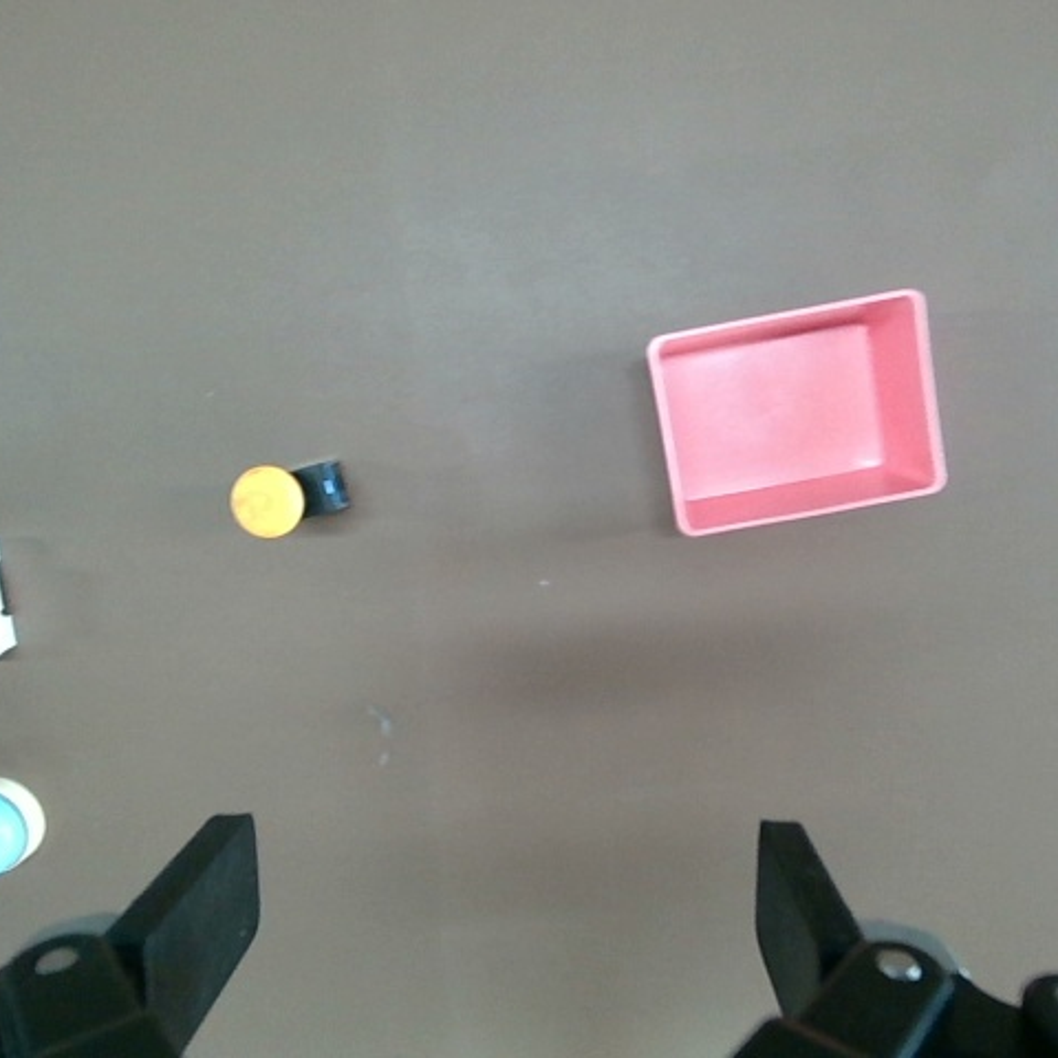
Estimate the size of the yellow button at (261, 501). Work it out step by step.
True size ≈ 4.1 cm
Edge pixels: (230, 501), (305, 501)
Size in the image = 305 − 230 = 75 px
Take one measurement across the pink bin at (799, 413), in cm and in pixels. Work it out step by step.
True size ≈ 15.4 cm
Edge pixels: (664, 436), (933, 390)
Size in the image = √((933 − 664)² + (436 − 390)²) = 273 px
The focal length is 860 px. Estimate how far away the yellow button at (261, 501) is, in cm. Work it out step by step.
Distance from the camera = focal length × true size / size in the image = 860 × 4.1 / 75 = 47.0 cm
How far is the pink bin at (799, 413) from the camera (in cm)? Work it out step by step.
Distance from the camera = focal length × true size / size in the image = 860 × 15.4 / 273 = 48.5 cm
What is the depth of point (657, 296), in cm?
51.0
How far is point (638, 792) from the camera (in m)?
0.562
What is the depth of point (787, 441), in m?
0.521
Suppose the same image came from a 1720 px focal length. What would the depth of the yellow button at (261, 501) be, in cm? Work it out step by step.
Distance from the camera = focal length × true size / size in the image = 1720 × 4.1 / 75 = 94.0 cm
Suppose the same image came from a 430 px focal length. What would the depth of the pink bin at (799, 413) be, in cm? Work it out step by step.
Distance from the camera = focal length × true size / size in the image = 430 × 15.4 / 273 = 24.3 cm
